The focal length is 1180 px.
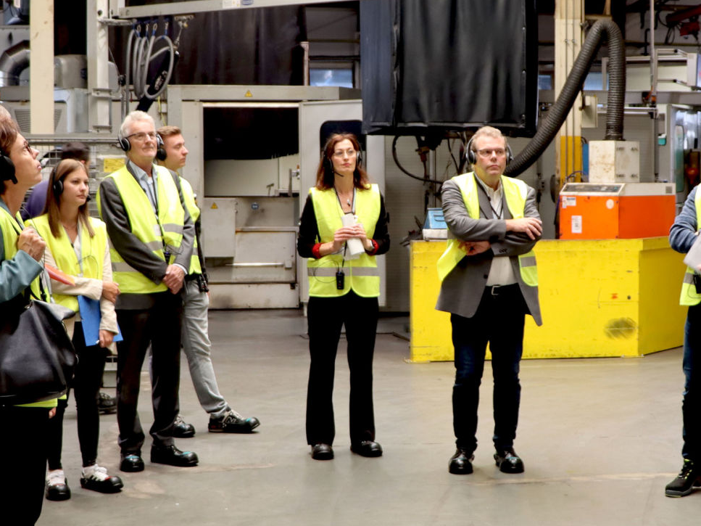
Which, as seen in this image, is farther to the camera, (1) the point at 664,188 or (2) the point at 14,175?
(1) the point at 664,188

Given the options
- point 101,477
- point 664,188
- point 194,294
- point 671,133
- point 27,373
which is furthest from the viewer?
point 671,133

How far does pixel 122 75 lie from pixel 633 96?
8.16m

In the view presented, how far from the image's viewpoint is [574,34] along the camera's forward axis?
37.3 ft

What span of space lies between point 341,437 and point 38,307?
13.1ft

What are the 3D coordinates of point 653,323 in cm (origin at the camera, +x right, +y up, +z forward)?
(285, -57, 1098)

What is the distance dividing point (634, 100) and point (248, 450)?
37.8ft

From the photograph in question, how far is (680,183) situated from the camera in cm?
1953

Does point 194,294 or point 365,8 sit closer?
point 194,294

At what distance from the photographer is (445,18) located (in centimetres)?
1090

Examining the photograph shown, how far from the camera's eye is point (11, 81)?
16.6 meters

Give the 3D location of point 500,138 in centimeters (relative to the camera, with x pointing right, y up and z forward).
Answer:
(81, 67, 631)

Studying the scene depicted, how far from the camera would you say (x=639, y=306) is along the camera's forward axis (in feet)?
35.2

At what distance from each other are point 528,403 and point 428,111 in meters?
3.57

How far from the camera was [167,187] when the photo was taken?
6568 mm

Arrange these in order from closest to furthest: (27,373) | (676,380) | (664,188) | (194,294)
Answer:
(27,373) → (194,294) → (676,380) → (664,188)

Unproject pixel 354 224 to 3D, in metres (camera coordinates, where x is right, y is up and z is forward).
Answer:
(0.03, 0.21, 6.48)

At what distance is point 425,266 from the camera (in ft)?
35.3

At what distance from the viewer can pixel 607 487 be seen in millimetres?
6055

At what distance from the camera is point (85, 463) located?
604 cm

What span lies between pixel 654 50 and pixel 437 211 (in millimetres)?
6375

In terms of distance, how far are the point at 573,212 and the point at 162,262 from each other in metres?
5.36

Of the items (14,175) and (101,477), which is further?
(101,477)
